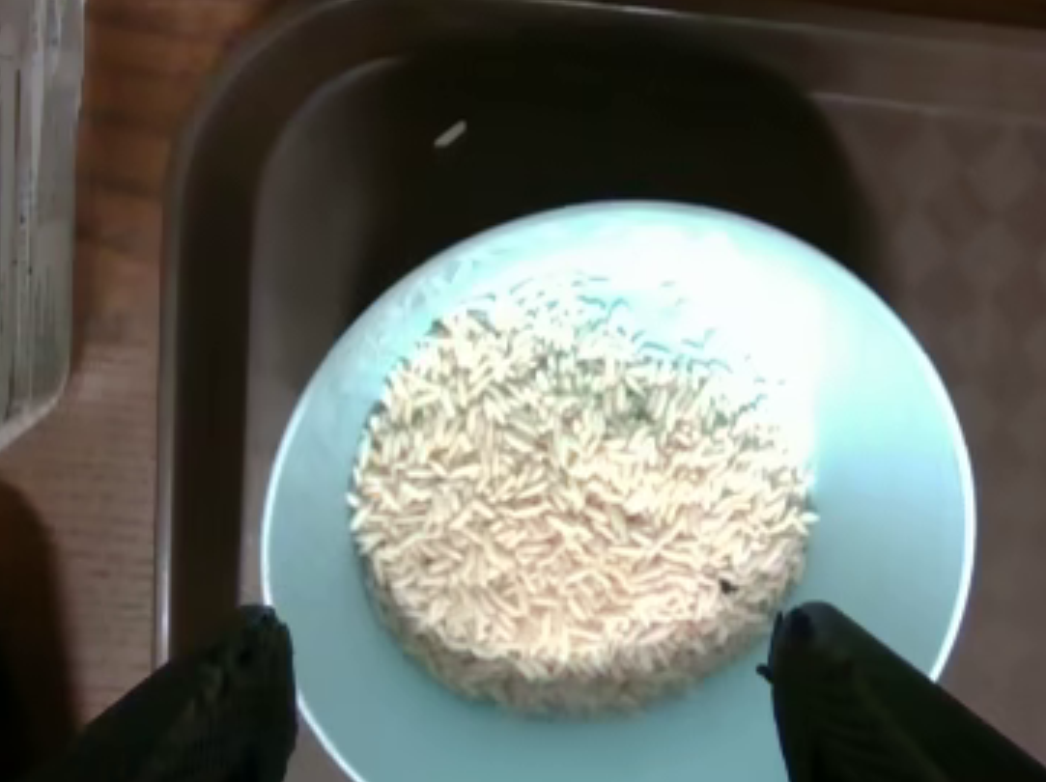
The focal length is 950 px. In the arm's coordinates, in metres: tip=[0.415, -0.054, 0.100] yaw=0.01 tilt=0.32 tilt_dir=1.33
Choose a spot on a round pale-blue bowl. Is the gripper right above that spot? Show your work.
Round pale-blue bowl: pixel (902, 450)
Going straight down, the gripper lands at: (483, 419)
Gap right in the image ≈ 0.077 m
Gap up in the image ≈ -0.002 m
Image right, in the arm's axes = (cos(yaw), sin(yaw)) = (cos(0.01), sin(0.01)) = (1.000, 0.010)
Image up, in the arm's axes = (-sin(yaw), cos(yaw)) = (-0.010, 1.000)
Move = gap right × image right + gap up × image up = 0.077 × (1.000, 0.010) + (-0.002) × (-0.010, 1.000) = (0.077, -0.001) m
Target = tip + move = (0.415, -0.054) + (0.077, -0.001) = (0.492, -0.055) m
Length of the move = √(0.077² + (-0.001)²) = 0.077 m
Lined up (within 0.02 m)? 0.077 ≥ 0.02, so no
